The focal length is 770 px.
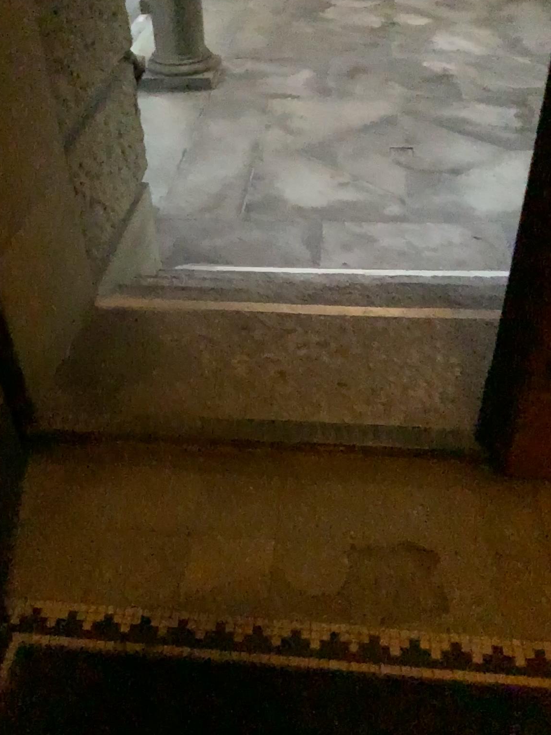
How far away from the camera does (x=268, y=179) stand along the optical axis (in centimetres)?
493

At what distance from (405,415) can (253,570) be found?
1.98 ft

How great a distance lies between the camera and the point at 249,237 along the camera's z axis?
170 inches

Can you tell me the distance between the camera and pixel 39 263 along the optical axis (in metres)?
2.07

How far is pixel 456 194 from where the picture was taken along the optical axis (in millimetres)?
4672

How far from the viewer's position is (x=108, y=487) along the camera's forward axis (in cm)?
191

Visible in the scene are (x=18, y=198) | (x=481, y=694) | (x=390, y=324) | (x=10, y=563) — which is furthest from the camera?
(x=390, y=324)

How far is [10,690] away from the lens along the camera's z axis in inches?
59.0

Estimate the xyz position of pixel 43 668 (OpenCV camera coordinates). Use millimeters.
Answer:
(-463, 600, 1530)

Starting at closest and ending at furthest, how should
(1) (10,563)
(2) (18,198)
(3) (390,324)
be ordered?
(1) (10,563) → (2) (18,198) → (3) (390,324)

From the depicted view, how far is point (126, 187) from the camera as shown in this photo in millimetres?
2996

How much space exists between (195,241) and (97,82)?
69.9 inches

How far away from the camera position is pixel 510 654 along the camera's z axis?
154 centimetres

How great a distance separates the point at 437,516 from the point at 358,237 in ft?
8.93

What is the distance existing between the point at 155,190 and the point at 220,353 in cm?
282

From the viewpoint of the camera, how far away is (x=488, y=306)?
8.84ft

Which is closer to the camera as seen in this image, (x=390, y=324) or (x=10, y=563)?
(x=10, y=563)

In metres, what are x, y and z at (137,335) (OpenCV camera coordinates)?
(-0.43, -0.10, 2.37)

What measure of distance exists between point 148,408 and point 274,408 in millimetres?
344

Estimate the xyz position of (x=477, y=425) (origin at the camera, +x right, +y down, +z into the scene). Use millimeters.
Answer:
(503, 145, 1935)

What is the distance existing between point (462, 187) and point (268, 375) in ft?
9.94
